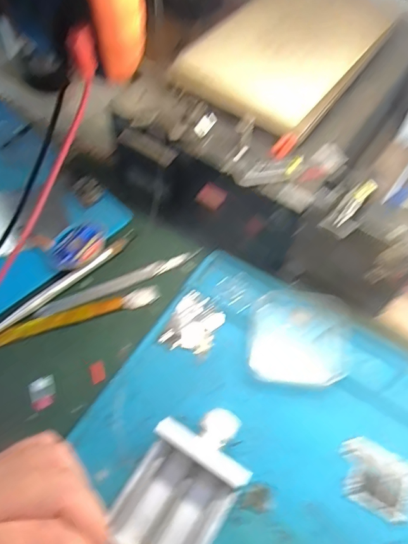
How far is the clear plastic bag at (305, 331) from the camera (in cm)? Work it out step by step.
Edges: (248, 337), (350, 337)
Physical size parallel to the image plane: about 7.4 cm
Apparent size = 350 - 248 = 102 px
Focal length: about 440 px
Distance from the camera = focal length * physical size / apparent size = 440 * 7.4 / 102 = 31.9 cm
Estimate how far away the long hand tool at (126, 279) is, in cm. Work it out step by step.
Edges: (33, 316), (198, 253)
Physical size parallel to the image plane: about 13.8 cm
Apparent size = sqrt((198 - 33)^2 + (316 - 253)^2) = 177 px
Distance from the camera = focal length * physical size / apparent size = 440 * 13.8 / 177 = 34.3 cm
